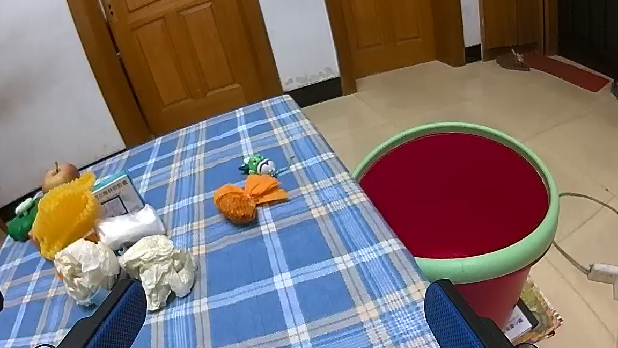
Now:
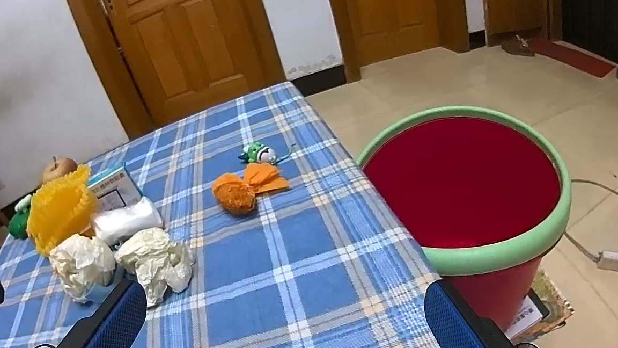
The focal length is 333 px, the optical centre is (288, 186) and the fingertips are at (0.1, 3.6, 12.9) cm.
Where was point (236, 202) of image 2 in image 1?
[238, 212]
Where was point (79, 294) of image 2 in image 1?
[83, 297]
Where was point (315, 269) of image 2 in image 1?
[314, 277]
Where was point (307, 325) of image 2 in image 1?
[305, 329]
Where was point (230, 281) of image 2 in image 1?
[232, 287]
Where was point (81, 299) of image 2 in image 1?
[84, 302]
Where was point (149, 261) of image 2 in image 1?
[154, 266]
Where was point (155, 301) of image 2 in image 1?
[158, 305]
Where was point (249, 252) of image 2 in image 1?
[250, 260]
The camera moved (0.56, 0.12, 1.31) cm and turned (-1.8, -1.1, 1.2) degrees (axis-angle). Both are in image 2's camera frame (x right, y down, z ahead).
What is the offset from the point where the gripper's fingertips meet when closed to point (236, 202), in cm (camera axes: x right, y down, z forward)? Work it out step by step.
In image 1: (238, 212)
Lens distortion: small
With the camera's turn undone = (238, 212) rotated by (1.8, 1.1, -1.2) degrees = (245, 202)
Shift in x = 245 − 236 = 9 px, too small to triangulate
Depth by eye ≈ 28.3 cm
Right of the camera = (x − centre x) × depth / focal length = (236 − 288) × 28.3 / 333 = -4.4 cm
Down from the camera = (y − centre y) × depth / focal length = (202 − 186) × 28.3 / 333 = 1.4 cm
Offset = (right, down, depth) − fingertips = (-4.4, 1.4, 28.3) − (0.1, 3.6, 12.9) = (-4.5, -2.2, 15.4) cm
If I closed now, would that point be between the fingertips? no
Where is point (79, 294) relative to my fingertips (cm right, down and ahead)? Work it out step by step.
In image 1: (83, 297)
Lens distortion: too large to triangulate
Depth by eye ≈ 23.7 cm
Right of the camera ≈ -18.3 cm
Down from the camera ≈ 9.4 cm
Offset = (right, down, depth) − fingertips = (-18.3, 9.4, 23.7) − (0.1, 3.6, 12.9) = (-18.4, 5.8, 10.8) cm
If I closed now, would that point be between the fingertips? no
